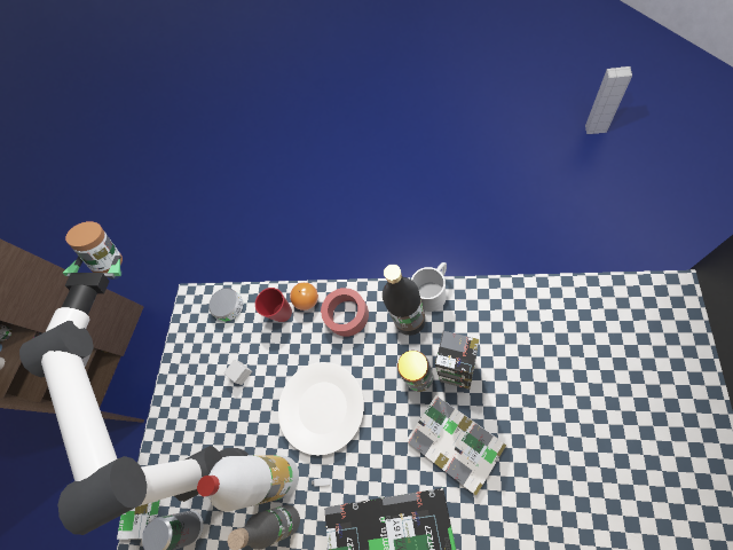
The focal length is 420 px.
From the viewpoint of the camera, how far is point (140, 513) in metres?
0.958

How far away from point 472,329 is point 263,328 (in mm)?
526

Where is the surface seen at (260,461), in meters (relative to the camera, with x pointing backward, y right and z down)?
(-0.806, -0.201, 0.353)

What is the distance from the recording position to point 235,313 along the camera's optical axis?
3.653 feet

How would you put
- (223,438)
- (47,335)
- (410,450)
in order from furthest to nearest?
(223,438) > (410,450) > (47,335)

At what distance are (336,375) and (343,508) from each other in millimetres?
277

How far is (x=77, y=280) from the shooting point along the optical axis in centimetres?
84.3

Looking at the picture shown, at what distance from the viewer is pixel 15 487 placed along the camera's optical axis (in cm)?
208.6

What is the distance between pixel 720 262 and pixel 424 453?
2.348ft

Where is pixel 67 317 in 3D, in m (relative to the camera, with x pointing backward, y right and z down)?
(-0.779, -0.550, 0.079)

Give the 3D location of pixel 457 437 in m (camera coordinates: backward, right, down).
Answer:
(-0.895, 0.192, 0.341)

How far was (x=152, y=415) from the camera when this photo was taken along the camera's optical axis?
1072mm

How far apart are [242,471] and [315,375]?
315mm

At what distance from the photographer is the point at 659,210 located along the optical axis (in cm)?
197.7

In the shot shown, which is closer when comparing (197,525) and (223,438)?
(197,525)

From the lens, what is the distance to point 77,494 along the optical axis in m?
0.580

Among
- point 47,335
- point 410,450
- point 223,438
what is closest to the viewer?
point 47,335

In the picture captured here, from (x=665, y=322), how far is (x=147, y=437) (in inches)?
48.64

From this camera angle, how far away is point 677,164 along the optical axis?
6.711ft

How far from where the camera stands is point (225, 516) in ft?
3.102

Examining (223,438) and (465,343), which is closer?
(465,343)

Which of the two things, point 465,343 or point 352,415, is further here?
point 352,415

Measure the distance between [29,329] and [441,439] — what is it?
1838 mm
